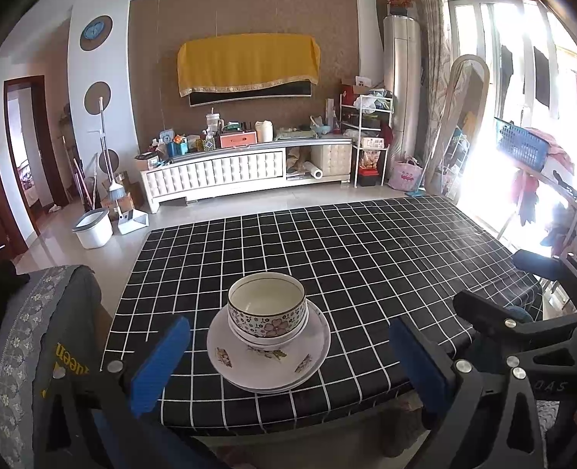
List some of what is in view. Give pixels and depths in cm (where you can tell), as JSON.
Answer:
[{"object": "black checked table", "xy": [361, 266], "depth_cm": 52.6}, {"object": "bucket", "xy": [93, 229], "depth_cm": 124.0}, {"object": "flowered bowl", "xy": [267, 310]}, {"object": "white TV cabinet", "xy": [246, 174], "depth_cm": 179.7}]

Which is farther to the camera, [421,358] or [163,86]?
[163,86]

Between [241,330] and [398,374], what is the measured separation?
258 millimetres

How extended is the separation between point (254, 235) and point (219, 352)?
1.226ft

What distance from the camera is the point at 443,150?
75.97 inches

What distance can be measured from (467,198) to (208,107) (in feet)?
8.329

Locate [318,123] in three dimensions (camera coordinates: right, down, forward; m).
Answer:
(0.275, -1.003, 1.948)

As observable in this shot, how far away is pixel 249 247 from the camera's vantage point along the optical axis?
592 millimetres

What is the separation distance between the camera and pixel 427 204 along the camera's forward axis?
80.9 cm

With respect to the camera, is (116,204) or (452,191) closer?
(116,204)

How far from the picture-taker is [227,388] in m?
0.291

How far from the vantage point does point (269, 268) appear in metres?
0.525

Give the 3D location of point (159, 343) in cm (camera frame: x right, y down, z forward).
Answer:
(-5.4, 4.5, 8.0)

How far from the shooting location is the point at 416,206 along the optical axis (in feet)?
2.580

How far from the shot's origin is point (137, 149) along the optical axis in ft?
5.618

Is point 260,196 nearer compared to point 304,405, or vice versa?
point 304,405

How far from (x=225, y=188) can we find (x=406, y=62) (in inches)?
77.47

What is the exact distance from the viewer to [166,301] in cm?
43.7
